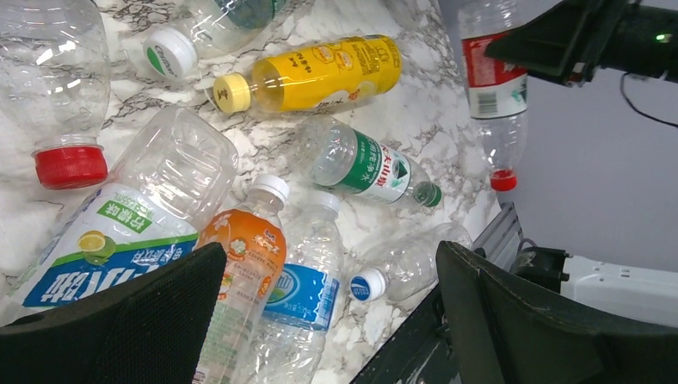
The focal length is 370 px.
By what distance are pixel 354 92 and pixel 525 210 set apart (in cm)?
57.7

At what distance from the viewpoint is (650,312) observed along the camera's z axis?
41.6 cm

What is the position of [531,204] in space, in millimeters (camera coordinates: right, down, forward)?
(411, 27, 782)

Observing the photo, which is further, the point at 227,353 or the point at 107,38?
the point at 107,38

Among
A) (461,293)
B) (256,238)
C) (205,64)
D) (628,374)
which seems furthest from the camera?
(205,64)

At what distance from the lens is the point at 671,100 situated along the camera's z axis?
0.591m

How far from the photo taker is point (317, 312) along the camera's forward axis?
282mm

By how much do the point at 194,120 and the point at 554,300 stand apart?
0.739 ft

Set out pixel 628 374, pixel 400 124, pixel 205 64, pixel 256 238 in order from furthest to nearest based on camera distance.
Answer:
pixel 400 124 → pixel 205 64 → pixel 256 238 → pixel 628 374

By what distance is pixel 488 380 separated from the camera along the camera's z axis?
0.097 meters

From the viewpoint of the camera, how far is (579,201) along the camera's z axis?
0.721 m

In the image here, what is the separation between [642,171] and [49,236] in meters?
0.827

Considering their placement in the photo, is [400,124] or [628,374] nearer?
[628,374]

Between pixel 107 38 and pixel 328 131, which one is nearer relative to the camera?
pixel 107 38

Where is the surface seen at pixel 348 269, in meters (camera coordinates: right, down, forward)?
(0.011, 0.085, 0.407)

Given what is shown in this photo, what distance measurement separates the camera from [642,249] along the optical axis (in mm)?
678

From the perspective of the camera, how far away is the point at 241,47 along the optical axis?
13.19 inches

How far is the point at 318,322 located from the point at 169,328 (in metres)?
0.190

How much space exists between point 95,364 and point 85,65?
251 millimetres

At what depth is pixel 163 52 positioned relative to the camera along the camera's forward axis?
0.259 metres

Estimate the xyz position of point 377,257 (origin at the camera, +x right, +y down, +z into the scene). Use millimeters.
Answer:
(46, 79, 446)

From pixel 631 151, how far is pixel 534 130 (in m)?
0.164

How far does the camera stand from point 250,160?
343 millimetres
